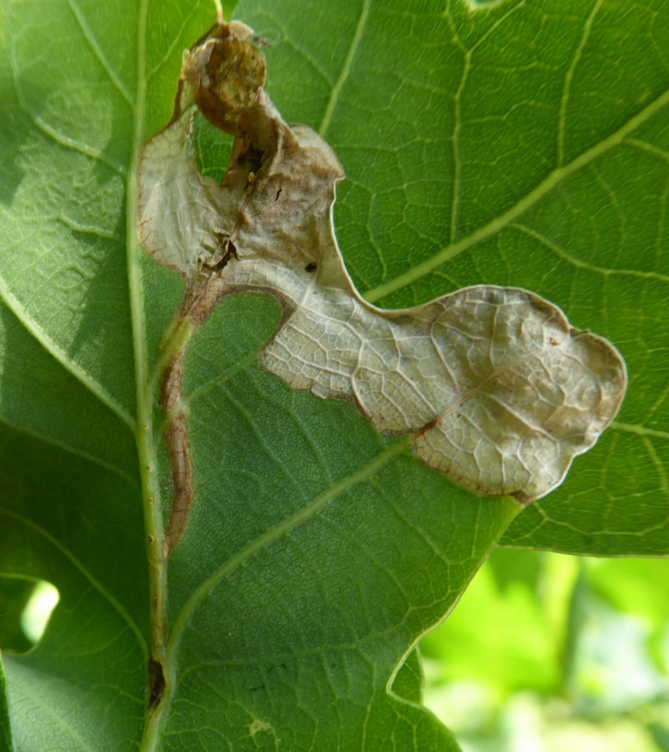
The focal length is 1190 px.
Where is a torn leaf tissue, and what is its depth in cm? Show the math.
Position in the image: (338, 341)
Opposite edges: (158, 134), (568, 461)
Apparent size = √((568 - 158)² + (461 - 134)²) = 524 px
True size ≈ 3.5 cm
Distance = focal length × true size / apparent size = 1190 × 3.5 / 524 = 7.9 cm
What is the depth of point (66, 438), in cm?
8.4
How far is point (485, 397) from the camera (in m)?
0.079
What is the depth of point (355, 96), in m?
0.081
